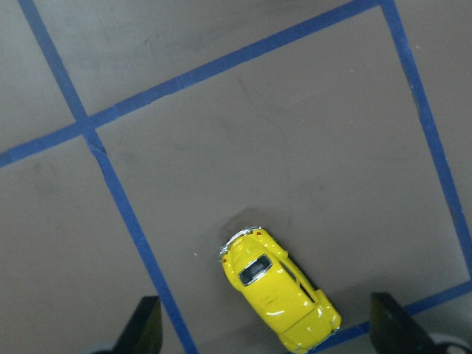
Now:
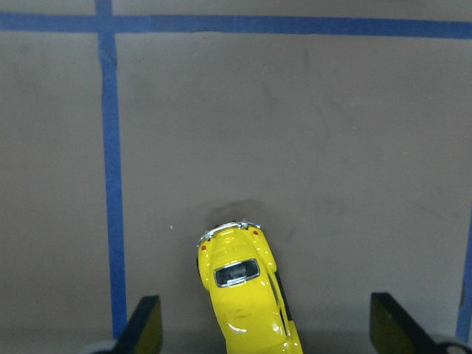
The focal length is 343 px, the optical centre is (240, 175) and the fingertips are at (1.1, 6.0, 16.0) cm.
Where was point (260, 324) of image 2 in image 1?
[288, 302]
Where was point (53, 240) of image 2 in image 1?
[112, 298]
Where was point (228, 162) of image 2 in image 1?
[217, 187]
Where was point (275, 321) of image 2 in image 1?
[299, 295]
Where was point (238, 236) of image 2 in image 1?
[247, 241]
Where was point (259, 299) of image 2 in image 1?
[279, 283]
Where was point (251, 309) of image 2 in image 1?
[276, 293]
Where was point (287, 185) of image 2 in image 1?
[270, 186]
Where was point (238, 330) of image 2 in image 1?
[275, 314]
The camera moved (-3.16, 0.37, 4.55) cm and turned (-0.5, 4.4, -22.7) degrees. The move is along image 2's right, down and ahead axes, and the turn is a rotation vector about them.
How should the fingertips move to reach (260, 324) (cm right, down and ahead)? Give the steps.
In image 1: (288, 302)
Lens distortion: small
Without the rotation = (288, 302) rotated by (0.5, -4.4, 22.7) degrees = (210, 302)
Shift in x = 210 − 260 = -50 px
Pixels from centre = 210 − 240 = -30 px
Depth = (focal length × move right − pixels from centre × move ahead) ÷ shift = (343 × (-3.16) − (-30) × 4.55) ÷ (-50) = (-1083.88 − (-136.5)) ÷ (-50) = -947.38 ÷ (-50) = 18.9 cm
Right of the camera = (x − centre x) × depth ÷ focal length = (260 − 240) × 18.9 ÷ 343 = 1.1 cm
Down from the camera = (y − centre y) × depth ÷ focal length = (324 − 175) × 18.9 ÷ 343 = 8.2 cm
Offset = (right, down, depth) − fingertips = (1.1, 8.2, 18.9) − (1.1, 6.0, 16.0) = (0.0, 2.2, 2.9) cm
Between the fingers? no
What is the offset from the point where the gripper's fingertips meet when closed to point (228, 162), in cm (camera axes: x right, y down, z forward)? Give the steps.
In image 1: (217, 187)
Lens distortion: small
Without the rotation = (217, 187) rotated by (0.5, -4.4, 22.7) degrees = (189, 169)
Shift in x = 189 − 228 = -39 px
Pixels from centre = 189 − 240 = -51 px
Depth = (focal length × move right − pixels from centre × move ahead) ÷ shift = (343 × (-3.16) − (-51) × 4.55) ÷ (-39) = (-1083.88 − (-232.05)) ÷ (-39) = -851.83 ÷ (-39) = 21.8 cm
Right of the camera = (x − centre x) × depth ÷ focal length = (228 − 240) × 21.8 ÷ 343 = -0.8 cm
Down from the camera = (y − centre y) × depth ÷ focal length = (162 − 175) × 21.8 ÷ 343 = -0.8 cm
Offset = (right, down, depth) − fingertips = (-0.8, -0.8, 21.8) − (1.1, 6.0, 16.0) = (-1.9, -6.8, 5.8) cm
Between the fingers? no
